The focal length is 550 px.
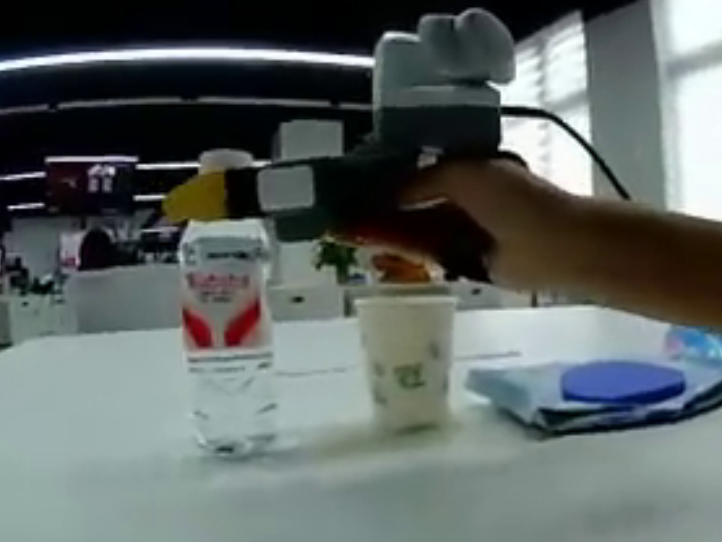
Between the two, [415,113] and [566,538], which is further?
[415,113]

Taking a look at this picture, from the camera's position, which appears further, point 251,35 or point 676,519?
point 251,35

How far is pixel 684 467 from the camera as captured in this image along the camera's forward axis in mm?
247

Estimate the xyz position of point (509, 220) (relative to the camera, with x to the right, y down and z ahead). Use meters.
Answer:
(0.070, -0.025, 0.257)

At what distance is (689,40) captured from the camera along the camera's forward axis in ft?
8.817

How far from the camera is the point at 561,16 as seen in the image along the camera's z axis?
3.965 m

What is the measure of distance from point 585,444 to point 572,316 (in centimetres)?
83.5

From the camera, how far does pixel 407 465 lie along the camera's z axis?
0.967 feet

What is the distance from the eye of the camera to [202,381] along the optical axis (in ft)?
1.032

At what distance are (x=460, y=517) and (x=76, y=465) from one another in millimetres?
236

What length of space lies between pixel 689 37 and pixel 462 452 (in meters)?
3.368

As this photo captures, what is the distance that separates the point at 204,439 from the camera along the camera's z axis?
1.052 feet

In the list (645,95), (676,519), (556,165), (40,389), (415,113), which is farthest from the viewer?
(556,165)

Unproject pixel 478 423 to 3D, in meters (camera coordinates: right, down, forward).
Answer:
(0.080, 0.106, 0.369)

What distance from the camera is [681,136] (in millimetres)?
2795

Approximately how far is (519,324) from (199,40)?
4.298 m

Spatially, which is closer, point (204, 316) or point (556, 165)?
point (204, 316)

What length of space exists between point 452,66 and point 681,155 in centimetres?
316.6

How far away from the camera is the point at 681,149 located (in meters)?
2.803

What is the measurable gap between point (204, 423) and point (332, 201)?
6.21 inches

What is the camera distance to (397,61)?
10.77 inches

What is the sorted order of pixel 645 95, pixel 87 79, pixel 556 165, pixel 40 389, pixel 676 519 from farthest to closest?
pixel 87 79 → pixel 556 165 → pixel 645 95 → pixel 40 389 → pixel 676 519

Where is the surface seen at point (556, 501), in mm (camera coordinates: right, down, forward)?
(88, 107, 229)
